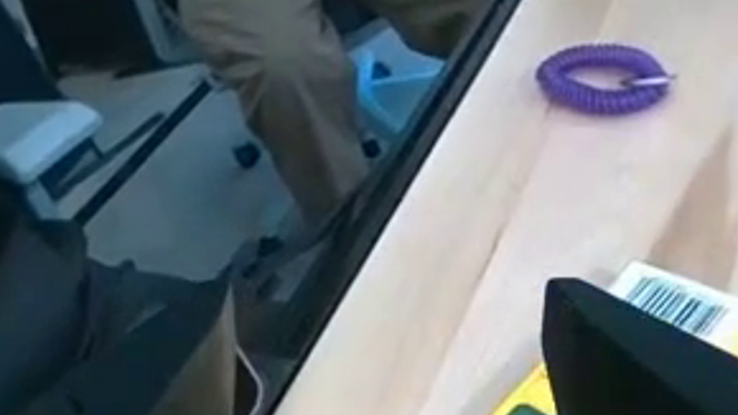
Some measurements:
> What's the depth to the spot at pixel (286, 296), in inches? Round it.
13 inches
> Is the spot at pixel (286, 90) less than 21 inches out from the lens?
no
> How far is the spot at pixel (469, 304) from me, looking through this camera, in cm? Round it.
30 centimeters
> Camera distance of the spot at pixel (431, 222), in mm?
340 millimeters
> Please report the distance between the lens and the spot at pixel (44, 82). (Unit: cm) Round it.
241 centimeters
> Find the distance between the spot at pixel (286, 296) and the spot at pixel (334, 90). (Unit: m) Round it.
0.94 meters
